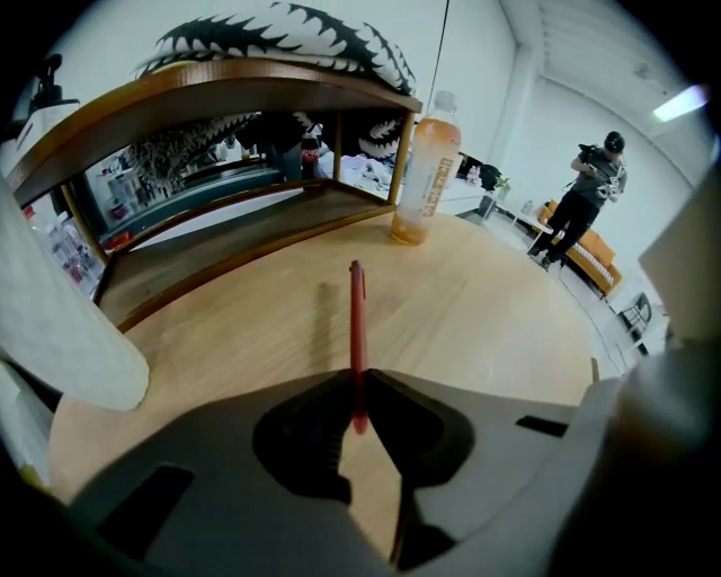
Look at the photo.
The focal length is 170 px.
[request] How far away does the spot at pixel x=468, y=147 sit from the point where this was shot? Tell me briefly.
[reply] I'd estimate 1.236 meters.
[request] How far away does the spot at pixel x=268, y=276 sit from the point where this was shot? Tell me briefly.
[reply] I'd estimate 0.187 meters.
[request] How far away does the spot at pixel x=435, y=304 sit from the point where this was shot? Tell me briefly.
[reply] I'd estimate 0.187 meters.
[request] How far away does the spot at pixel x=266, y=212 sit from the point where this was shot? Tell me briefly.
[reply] I'd estimate 0.378 meters.
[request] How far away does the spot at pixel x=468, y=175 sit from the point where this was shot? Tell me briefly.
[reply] I'd estimate 1.543 meters.
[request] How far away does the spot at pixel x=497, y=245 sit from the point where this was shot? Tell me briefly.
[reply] I'd estimate 0.339 meters.
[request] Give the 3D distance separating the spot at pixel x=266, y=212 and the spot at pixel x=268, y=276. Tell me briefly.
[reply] About 0.289 meters apart.
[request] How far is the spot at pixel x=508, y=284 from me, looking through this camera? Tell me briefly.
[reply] It's 0.236 meters away.
